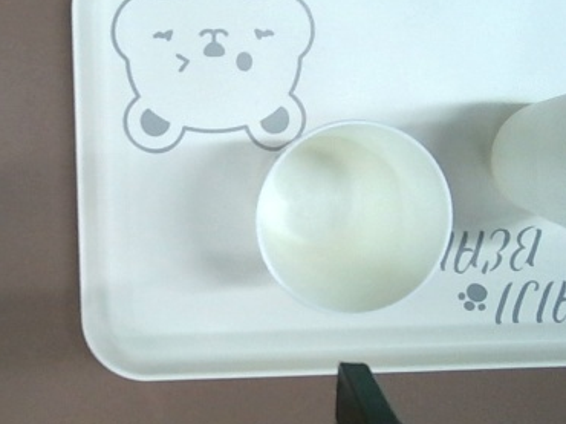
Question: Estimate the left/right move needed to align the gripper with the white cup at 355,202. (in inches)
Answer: 3.6 to the right

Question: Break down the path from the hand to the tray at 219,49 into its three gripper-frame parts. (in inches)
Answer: 0.8 to the right, 4.4 up and 5.9 forward

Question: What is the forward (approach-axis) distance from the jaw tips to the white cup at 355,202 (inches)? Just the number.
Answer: 5.9

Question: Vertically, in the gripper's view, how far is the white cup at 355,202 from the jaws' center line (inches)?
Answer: 1.3 up

